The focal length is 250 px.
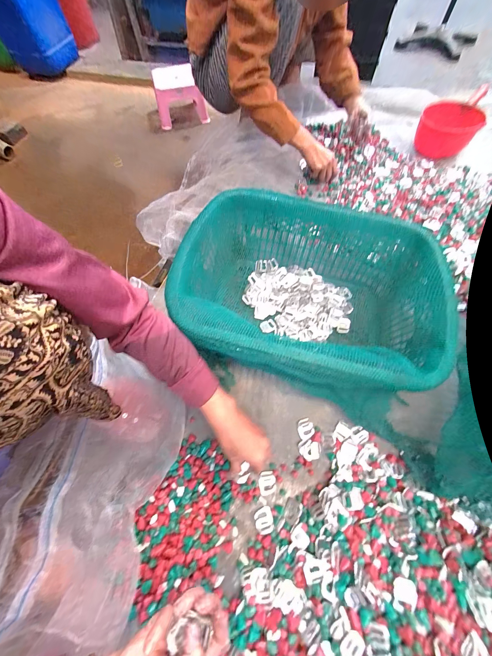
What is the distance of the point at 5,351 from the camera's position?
138 mm

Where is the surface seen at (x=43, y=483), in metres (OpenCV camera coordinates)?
(-0.232, 0.178, 0.289)

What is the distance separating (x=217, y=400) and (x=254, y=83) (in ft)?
2.610

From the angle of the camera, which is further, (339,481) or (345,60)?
(345,60)

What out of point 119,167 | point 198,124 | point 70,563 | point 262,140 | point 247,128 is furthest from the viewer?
point 198,124

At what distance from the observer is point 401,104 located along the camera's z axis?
1.089 metres

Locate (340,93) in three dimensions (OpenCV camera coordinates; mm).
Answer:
(331, -819, 886)

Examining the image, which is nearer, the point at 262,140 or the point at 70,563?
the point at 70,563

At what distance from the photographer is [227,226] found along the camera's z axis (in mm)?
561

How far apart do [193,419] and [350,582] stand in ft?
1.060

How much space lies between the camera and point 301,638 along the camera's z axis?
0.327m

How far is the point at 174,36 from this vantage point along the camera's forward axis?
1580 millimetres

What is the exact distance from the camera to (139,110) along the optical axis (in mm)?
1440

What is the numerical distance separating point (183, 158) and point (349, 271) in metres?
1.039

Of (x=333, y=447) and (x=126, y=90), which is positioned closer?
(x=333, y=447)

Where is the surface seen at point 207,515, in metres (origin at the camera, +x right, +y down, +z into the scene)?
(-0.064, 0.307, 0.414)

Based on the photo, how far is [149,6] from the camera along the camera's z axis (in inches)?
59.56

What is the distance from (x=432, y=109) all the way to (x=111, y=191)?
4.116 feet

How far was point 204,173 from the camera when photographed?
84.6 cm

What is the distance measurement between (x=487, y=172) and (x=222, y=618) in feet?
4.397

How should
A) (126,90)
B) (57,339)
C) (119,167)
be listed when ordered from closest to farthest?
(57,339) < (119,167) < (126,90)

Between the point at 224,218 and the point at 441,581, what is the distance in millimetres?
681

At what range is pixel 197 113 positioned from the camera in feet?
4.231
